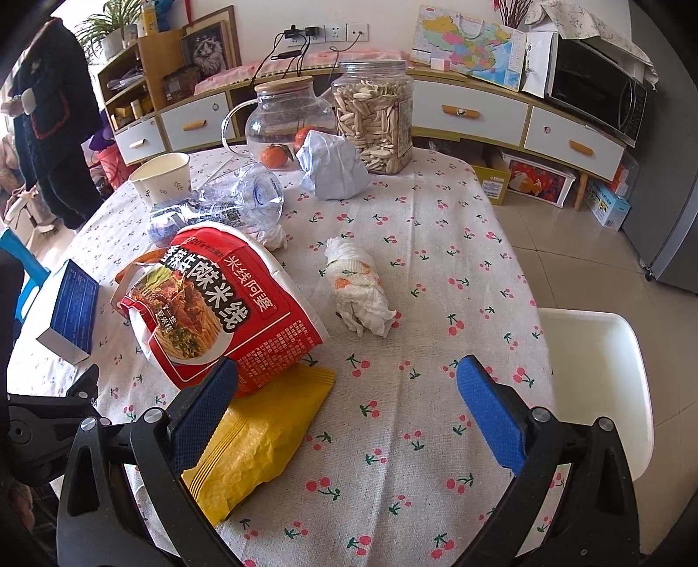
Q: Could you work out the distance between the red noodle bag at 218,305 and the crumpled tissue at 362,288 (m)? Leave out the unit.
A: 0.091
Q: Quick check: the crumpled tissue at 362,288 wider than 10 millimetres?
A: yes
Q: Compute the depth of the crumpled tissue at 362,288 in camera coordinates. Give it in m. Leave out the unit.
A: 0.176
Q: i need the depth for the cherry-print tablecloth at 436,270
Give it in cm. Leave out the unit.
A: 21.6
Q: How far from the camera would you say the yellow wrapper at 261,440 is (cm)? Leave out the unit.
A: 12.3
